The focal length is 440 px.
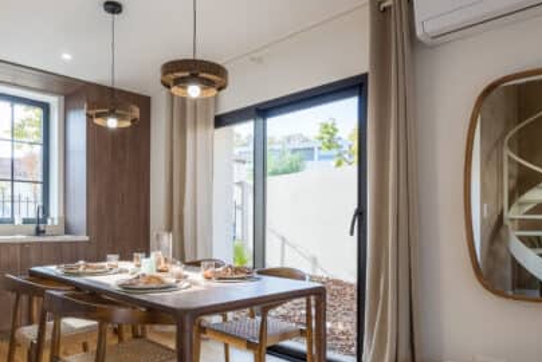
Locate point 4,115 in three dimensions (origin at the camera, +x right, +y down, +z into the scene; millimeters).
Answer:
(-2728, -648, 4401)

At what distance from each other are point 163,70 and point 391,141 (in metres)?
1.40

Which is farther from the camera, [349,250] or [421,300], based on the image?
[349,250]

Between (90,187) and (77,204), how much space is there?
28cm

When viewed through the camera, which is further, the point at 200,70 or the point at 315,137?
the point at 315,137

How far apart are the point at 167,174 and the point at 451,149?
104 inches

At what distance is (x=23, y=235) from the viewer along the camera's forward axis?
14.2ft

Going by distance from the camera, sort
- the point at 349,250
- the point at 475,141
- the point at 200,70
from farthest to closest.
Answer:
the point at 349,250, the point at 475,141, the point at 200,70

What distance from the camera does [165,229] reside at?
14.0 ft

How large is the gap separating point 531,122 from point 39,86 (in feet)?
13.9

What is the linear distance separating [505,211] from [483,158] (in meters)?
0.31

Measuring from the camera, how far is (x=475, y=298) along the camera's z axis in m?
2.46

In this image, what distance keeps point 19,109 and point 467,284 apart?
447 cm

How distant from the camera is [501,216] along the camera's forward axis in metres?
2.42

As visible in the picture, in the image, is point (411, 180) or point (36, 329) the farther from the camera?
point (411, 180)

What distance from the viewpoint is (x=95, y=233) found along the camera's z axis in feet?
14.2

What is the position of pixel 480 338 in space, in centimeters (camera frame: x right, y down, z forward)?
(116, 89, 241)

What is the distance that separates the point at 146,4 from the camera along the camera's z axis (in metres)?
2.99

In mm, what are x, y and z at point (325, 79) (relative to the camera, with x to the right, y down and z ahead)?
(385, -717, 3295)

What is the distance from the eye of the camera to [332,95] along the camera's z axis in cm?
333

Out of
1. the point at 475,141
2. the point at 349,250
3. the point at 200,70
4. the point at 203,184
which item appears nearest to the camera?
the point at 200,70

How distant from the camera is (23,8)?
299cm

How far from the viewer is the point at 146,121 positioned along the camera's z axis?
16.0 feet
